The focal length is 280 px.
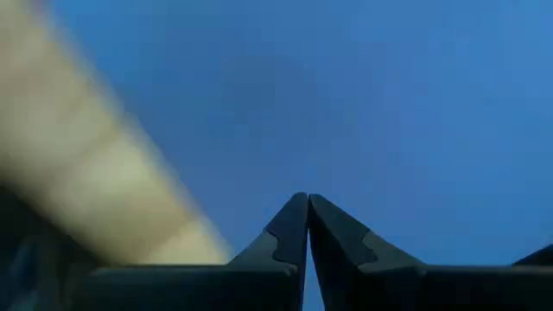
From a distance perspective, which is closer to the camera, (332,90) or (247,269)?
(247,269)

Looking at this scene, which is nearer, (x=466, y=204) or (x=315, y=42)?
(x=315, y=42)

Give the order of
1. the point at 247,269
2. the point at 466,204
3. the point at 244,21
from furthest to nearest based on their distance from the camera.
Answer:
the point at 466,204
the point at 244,21
the point at 247,269

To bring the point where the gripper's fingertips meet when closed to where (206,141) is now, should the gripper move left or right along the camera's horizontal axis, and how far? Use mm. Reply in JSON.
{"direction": "left", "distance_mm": 50}

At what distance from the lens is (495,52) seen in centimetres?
15.7

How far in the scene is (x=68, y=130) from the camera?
0.462 feet

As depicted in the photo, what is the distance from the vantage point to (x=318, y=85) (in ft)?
0.49

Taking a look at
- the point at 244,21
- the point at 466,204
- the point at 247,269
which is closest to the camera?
the point at 247,269

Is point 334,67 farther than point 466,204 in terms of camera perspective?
No

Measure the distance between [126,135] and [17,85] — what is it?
0.05 meters

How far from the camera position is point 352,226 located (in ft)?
0.25

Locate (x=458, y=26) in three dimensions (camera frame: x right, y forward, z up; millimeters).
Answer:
(95, 147, 70)

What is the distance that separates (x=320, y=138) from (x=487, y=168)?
12.7 centimetres

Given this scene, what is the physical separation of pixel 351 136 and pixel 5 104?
0.576 feet

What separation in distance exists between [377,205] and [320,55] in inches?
4.23

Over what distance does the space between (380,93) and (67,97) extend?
16.1 centimetres

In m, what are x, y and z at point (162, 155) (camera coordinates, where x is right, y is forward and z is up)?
(-0.064, 0.153, 0.001)

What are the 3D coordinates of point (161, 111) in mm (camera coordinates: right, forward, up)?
(-60, 142, 24)

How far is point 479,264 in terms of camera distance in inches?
9.24

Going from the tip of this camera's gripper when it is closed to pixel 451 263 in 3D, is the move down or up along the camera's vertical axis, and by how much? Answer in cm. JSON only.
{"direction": "down", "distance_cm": 6.8}

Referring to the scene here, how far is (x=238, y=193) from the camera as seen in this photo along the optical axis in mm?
169

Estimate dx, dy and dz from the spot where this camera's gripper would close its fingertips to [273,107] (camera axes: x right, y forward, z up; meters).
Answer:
(-0.013, 0.040, 0.046)

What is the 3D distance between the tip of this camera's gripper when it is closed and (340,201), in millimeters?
82

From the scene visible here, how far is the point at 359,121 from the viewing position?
0.529ft

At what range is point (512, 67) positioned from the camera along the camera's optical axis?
0.16 meters

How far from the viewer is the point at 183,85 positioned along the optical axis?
0.14 m
